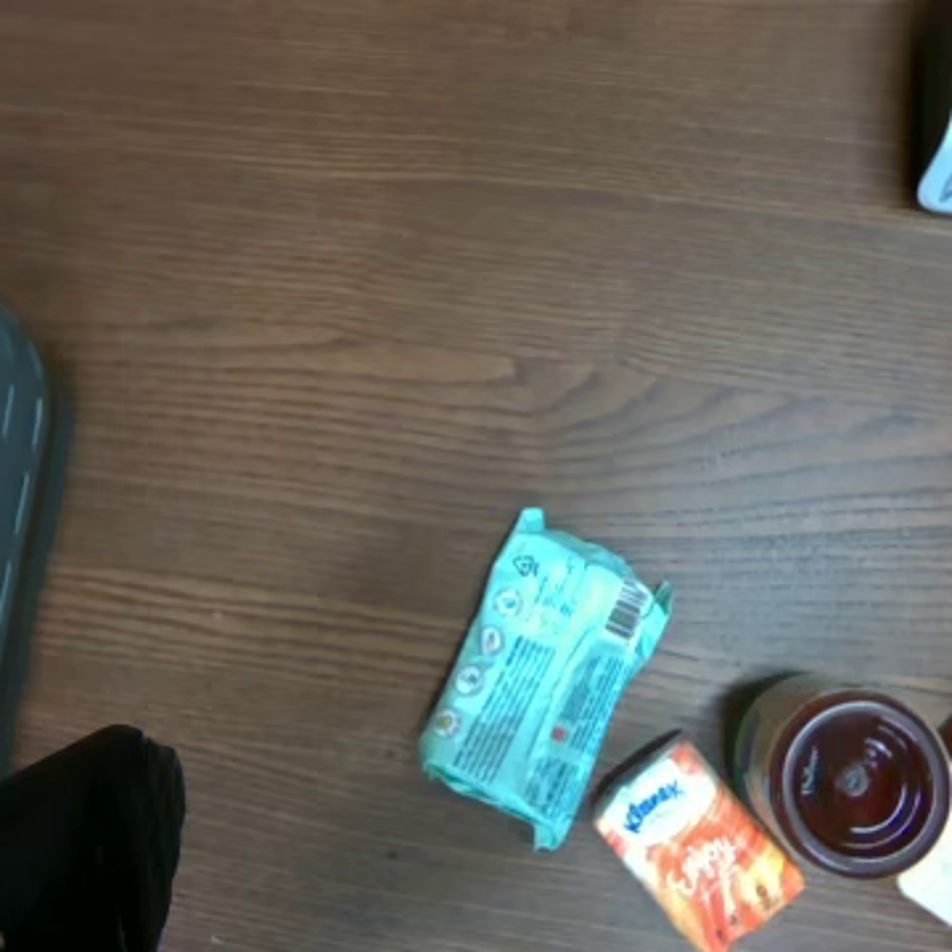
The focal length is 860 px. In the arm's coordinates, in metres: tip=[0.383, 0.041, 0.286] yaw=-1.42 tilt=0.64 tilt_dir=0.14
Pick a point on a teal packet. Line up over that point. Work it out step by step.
Teal packet: pixel (567, 625)
Spot straight below the gripper: (564, 676)
Offset right in the image ≈ 0.000 m
Offset up in the image ≈ 0.021 m
Image right, in the arm's axes = (cos(yaw), sin(yaw)) = (cos(-1.42), sin(-1.42)) = (0.150, -0.989)
Image up, in the arm's axes = (-sin(yaw), cos(yaw)) = (0.989, 0.150)
Move = offset right × image right + offset up × image up = 0.000 × (0.150, -0.989) + 0.021 × (0.989, 0.150) = (0.021, 0.003) m
New position = tip + move = (0.383, 0.041) + (0.021, 0.003) = (0.404, 0.044) m
Distance to move = √(0.021² + 0.003²) = 0.021 m
Lined up to begin with (within 0.02 m)? 0.021 ≥ 0.02, so no
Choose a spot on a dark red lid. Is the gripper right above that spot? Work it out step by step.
Dark red lid: pixel (863, 781)
Spot straight below the gripper: (564, 676)
Offset right in the image ≈ 0.103 m
Offset up in the image ≈ -0.032 m
Image right, in the arm's axes = (cos(yaw), sin(yaw)) = (cos(-1.42), sin(-1.42)) = (0.150, -0.989)
Image up, in the arm's axes = (-sin(yaw), cos(yaw)) = (0.989, 0.150)
Move = offset right × image right + offset up × image up = 0.103 × (0.150, -0.989) + (-0.032) × (0.989, 0.150) = (-0.016, -0.107) m
New position = tip + move = (0.383, 0.041) + (-0.016, -0.107) = (0.367, -0.066) m
Distance to move = √((-0.016)² + (-0.107)²) = 0.108 m
Lined up (within 0.02 m)? 0.108 ≥ 0.02, so no
